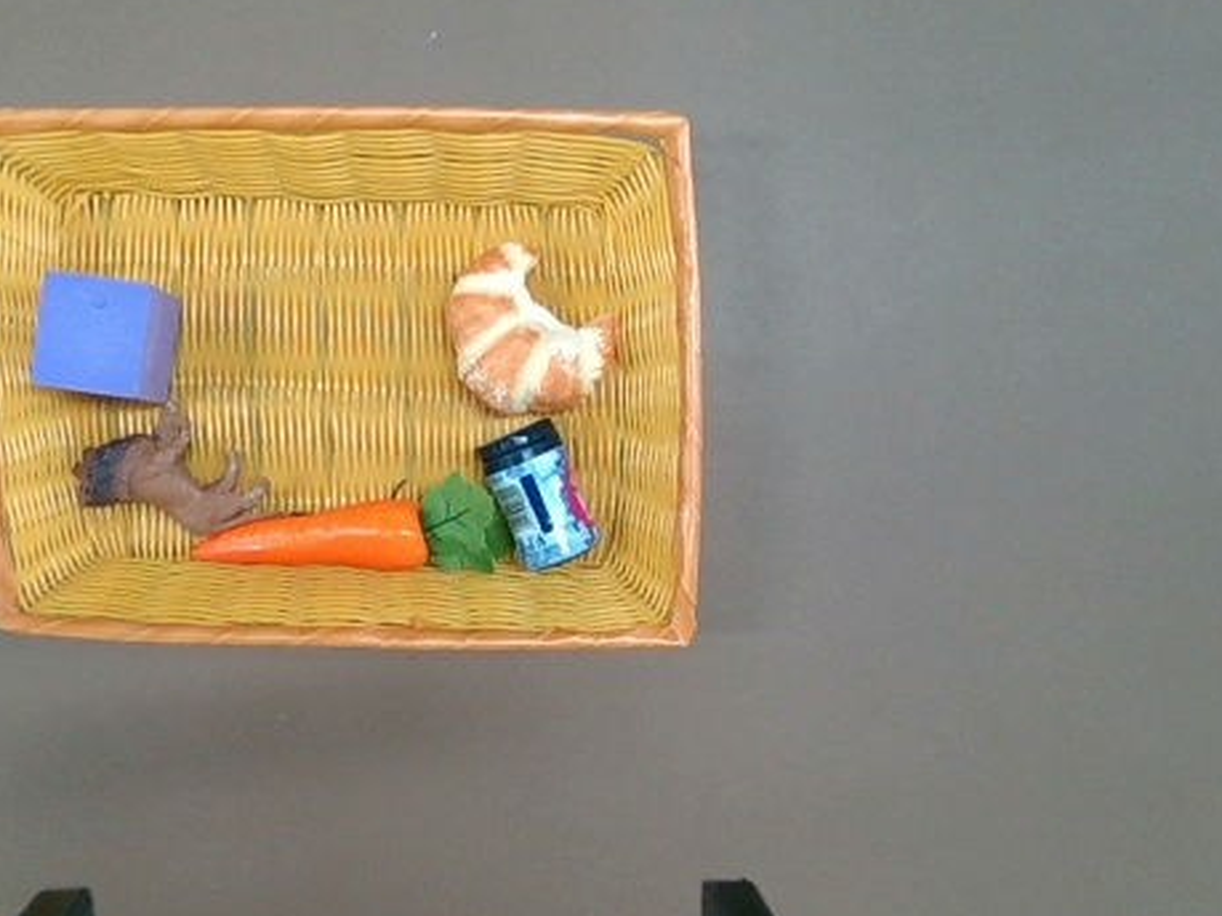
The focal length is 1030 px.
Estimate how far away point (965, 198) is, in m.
0.601
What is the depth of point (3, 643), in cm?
63.9
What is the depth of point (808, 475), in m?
0.620
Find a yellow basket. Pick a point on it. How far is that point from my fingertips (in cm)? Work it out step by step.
Where the fingertips would meet: at (404, 898), depth ≈ 16.4 cm
Yellow basket: at (310, 232), depth ≈ 60.5 cm
Ahead = object depth - fingertip depth = 60.5 - 16.4 = 44.1 cm
Right of the fingertips ≈ -8.5 cm
Down from the fingertips ≈ -23.0 cm
Distance = √(ahead² + right² + down²) = √(44.1² + (-8.5)² + (-23.0)²) = 50.5 cm
